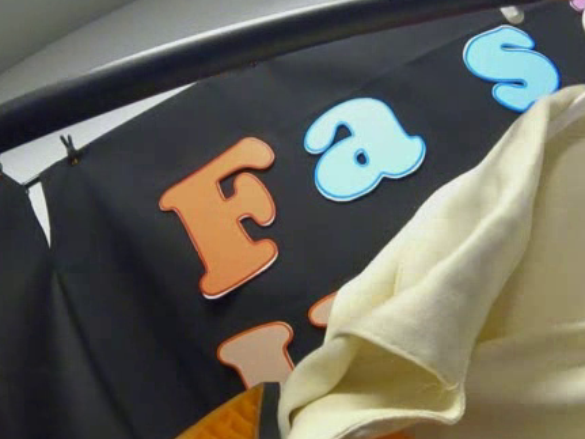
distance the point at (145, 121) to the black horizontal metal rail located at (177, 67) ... 100.9 cm
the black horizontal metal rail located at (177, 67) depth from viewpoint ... 15.5 cm
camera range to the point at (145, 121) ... 107.7 cm
